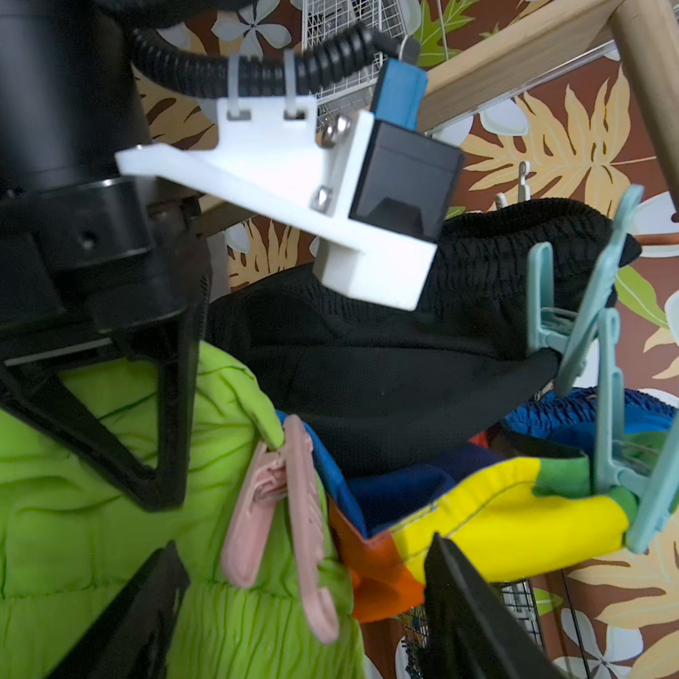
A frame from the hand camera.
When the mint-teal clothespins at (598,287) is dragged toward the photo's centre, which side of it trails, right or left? Right
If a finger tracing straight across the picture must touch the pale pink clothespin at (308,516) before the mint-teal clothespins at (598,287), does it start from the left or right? Left
